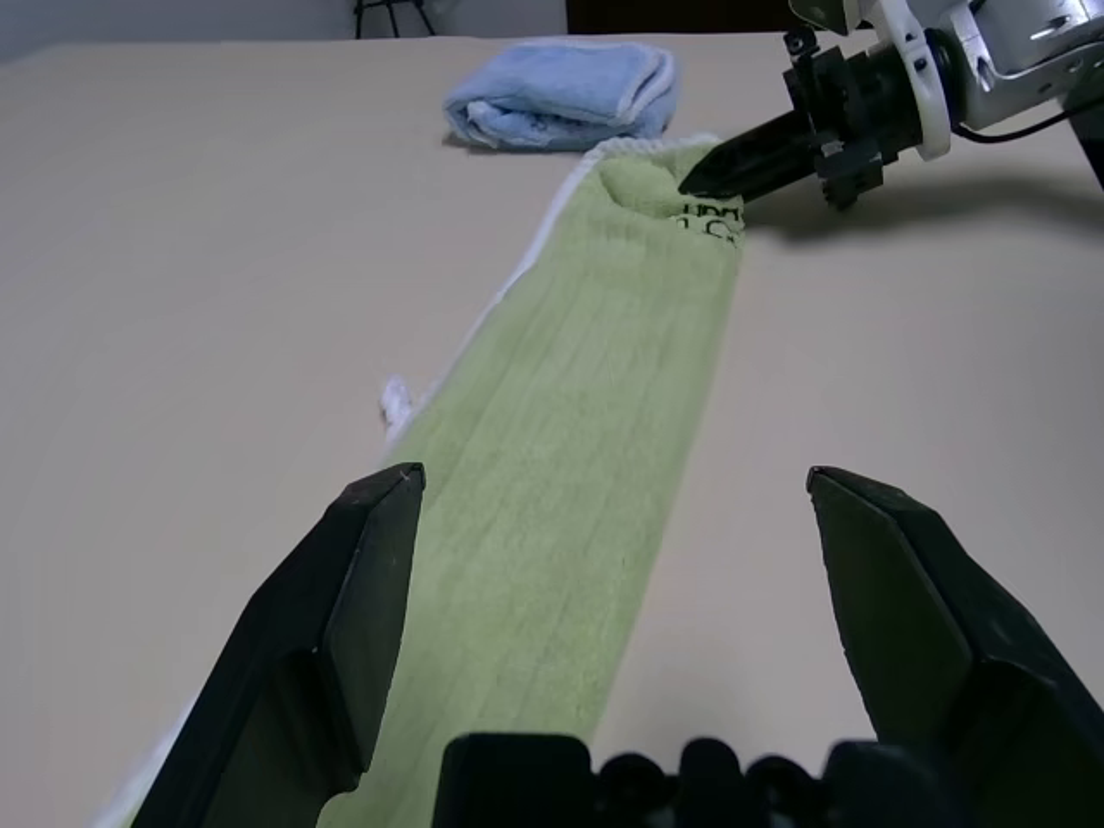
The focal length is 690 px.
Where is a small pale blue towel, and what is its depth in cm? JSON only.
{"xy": [549, 94], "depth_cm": 47.2}
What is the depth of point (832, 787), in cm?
5.7
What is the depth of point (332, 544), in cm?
9.2
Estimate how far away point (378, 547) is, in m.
0.099
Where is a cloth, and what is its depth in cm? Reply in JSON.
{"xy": [554, 439], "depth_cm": 27.8}
